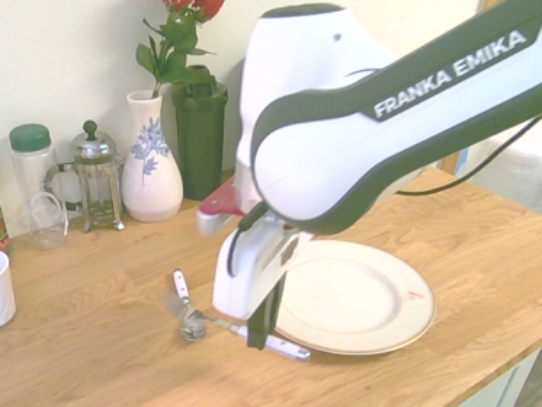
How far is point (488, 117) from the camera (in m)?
0.30
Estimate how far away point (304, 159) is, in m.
0.36
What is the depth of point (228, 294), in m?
0.51
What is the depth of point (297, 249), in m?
0.61
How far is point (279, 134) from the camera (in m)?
0.37
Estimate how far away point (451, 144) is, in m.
0.32
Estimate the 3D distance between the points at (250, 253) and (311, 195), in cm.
13.0
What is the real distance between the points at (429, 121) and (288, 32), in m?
0.16
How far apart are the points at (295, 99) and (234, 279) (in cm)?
17.8
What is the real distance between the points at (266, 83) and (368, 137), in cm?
14.4
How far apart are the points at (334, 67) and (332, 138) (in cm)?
12.0
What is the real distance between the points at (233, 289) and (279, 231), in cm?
7.5
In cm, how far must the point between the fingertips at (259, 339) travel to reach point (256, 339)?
1.4
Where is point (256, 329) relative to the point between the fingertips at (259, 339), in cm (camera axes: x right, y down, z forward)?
-0.6, -1.4, -2.5
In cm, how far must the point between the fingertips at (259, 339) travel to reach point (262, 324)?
4.0
